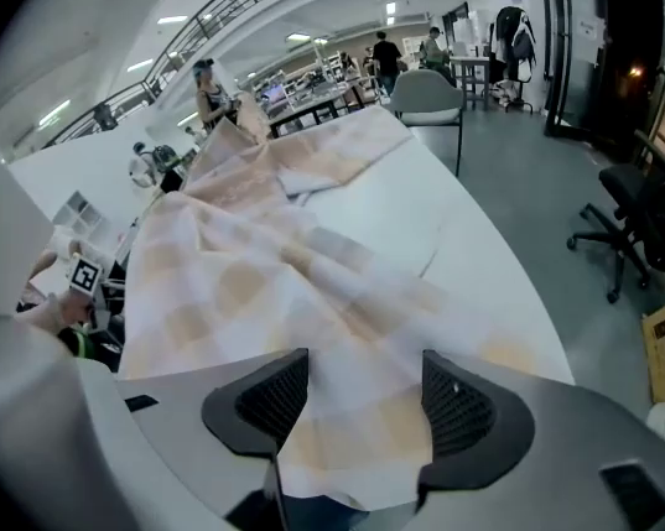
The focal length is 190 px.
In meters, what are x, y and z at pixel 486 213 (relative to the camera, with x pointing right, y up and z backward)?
(0.972, 0.339, -0.945)

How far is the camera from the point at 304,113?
1.089 m

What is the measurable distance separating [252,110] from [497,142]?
237.9 centimetres

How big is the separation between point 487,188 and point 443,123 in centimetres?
56.3

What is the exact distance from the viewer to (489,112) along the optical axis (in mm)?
1594

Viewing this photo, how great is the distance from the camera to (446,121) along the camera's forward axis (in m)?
0.920

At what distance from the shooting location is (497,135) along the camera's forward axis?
1288mm

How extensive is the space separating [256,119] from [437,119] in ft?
5.047

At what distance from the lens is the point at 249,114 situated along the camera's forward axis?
56.02 inches

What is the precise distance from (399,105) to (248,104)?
1.360m

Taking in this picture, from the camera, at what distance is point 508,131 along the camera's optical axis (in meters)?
1.259

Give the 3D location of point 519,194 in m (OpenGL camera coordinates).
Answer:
(1.295, 0.508, -0.893)

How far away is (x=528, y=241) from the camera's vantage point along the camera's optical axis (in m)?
0.738

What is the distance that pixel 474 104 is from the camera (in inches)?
71.53
